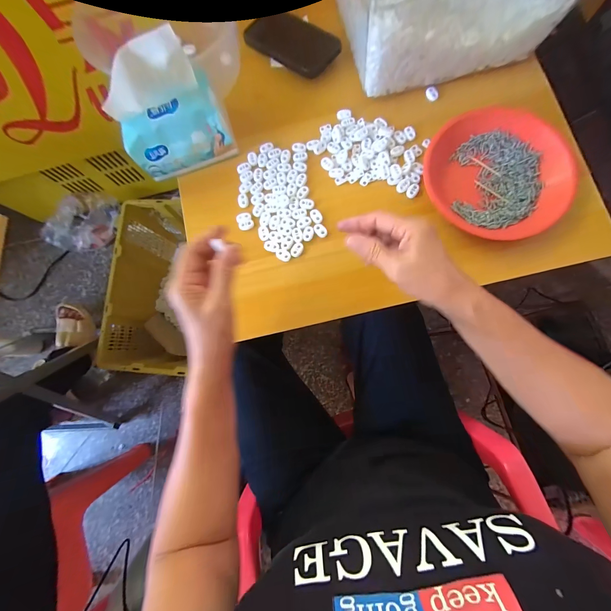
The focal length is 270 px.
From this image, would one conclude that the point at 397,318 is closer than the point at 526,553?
No

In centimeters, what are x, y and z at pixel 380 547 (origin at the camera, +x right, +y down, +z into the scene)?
(5.6, 18.1, 19.8)

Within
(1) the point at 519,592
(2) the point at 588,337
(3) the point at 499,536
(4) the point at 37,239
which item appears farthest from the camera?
(4) the point at 37,239

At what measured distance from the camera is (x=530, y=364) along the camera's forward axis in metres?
0.262

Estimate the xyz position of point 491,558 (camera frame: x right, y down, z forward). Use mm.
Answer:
(124, 170, 178)

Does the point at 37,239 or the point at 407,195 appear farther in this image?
the point at 37,239

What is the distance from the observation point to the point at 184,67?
0.332m

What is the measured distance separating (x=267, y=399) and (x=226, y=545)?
202 mm

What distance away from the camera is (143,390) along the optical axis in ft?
2.998

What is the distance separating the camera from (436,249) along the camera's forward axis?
25.4 cm

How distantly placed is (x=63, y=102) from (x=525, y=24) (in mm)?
841

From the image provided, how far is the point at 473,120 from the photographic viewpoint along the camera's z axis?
0.384 meters

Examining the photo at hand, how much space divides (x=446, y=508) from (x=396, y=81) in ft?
1.732

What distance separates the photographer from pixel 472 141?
396 millimetres

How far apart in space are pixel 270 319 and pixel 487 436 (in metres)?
0.390

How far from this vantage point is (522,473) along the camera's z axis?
369 millimetres

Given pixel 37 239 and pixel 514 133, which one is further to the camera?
pixel 37 239

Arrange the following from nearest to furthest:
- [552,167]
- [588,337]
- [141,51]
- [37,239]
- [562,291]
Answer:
1. [141,51]
2. [552,167]
3. [588,337]
4. [562,291]
5. [37,239]

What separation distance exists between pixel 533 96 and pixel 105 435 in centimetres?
139.4

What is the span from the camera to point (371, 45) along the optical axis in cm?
33.7

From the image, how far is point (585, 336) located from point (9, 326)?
1641mm

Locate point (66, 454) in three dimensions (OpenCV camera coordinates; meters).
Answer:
(-0.817, 0.510, 0.908)

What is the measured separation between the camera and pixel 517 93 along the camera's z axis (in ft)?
1.362
